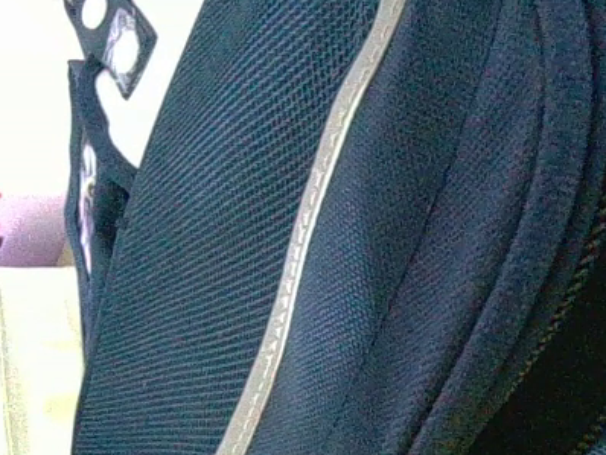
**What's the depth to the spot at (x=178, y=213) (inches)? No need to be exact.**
approx. 7 in

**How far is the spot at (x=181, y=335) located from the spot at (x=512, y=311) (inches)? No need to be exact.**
approx. 5 in

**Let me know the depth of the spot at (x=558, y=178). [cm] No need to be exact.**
approx. 7 cm

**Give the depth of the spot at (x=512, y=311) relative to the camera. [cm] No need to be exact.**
approx. 7 cm

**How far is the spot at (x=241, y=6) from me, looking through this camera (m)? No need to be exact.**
approx. 0.16 m

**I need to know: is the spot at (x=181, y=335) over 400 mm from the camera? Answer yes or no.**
no

